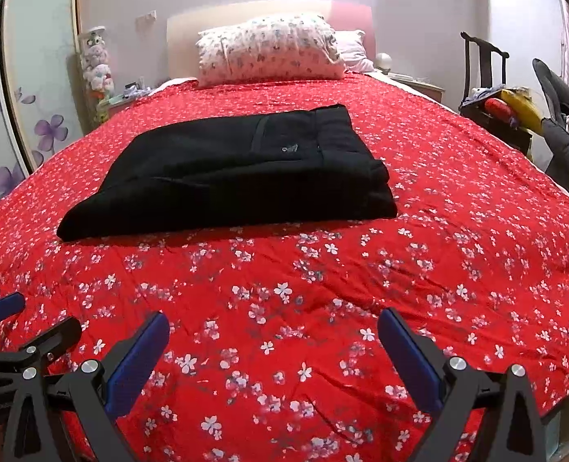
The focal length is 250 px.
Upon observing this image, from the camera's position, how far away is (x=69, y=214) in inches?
7.05

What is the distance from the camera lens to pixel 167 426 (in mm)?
88

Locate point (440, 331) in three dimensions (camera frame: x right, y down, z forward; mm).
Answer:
(97, 61, 126)

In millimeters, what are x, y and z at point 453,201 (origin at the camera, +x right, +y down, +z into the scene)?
(182, -33, 226)

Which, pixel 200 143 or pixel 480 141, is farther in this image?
pixel 480 141

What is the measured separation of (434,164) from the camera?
1.071 ft

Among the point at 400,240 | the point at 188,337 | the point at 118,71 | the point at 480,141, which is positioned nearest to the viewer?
the point at 188,337

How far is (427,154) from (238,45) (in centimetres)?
102.3

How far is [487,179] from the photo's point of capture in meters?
0.30

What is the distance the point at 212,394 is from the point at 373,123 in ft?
1.70

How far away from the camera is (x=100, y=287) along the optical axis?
0.15m

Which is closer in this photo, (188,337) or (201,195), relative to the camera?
(188,337)

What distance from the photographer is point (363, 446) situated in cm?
8.3

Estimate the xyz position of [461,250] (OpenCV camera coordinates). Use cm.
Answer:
(14.2, 1.4, 16.6)

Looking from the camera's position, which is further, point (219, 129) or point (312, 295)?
point (219, 129)

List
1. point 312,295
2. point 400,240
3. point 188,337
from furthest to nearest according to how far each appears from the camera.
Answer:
point 400,240 > point 312,295 > point 188,337

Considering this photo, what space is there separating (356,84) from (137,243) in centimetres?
112.7

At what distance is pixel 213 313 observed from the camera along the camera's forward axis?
14.2cm

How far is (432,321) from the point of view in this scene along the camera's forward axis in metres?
0.13

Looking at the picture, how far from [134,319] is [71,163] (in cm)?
59.2

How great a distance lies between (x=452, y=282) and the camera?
0.15 metres

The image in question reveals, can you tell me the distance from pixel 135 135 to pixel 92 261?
0.51m

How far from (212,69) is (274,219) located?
44.31 inches
